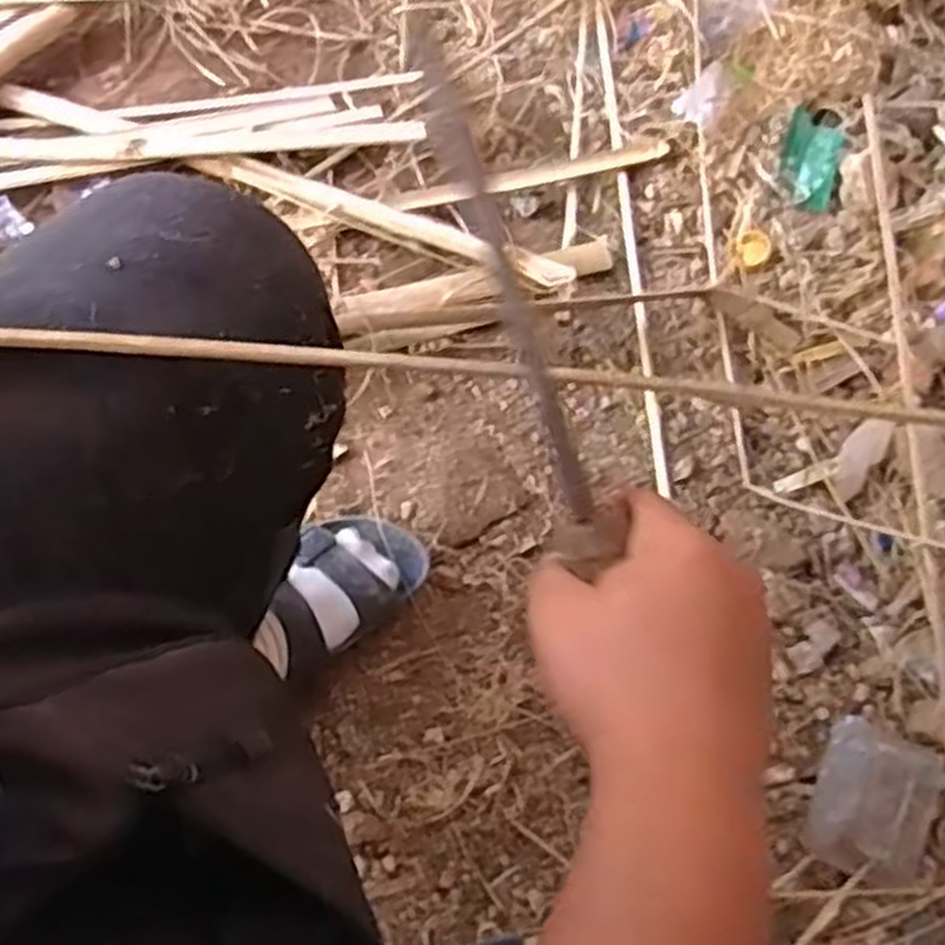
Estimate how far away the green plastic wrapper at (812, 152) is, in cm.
96.7
